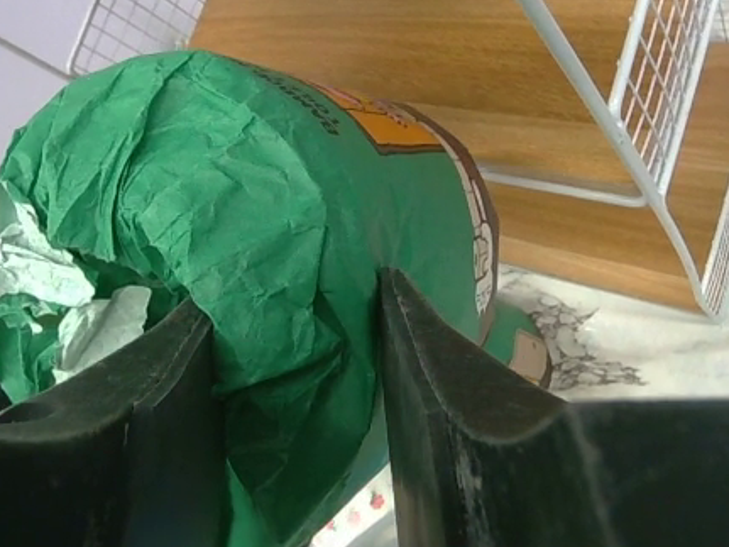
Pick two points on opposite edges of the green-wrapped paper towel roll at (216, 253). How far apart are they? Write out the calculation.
Real size ~ 9.4 cm
Edge pixels: (55, 98), (379, 410)
Size in pixels = sqrt((379 - 55)**2 + (410 - 98)**2) = 450 px
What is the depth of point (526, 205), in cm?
51.4
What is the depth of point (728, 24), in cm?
47.1
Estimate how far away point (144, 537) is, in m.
0.074
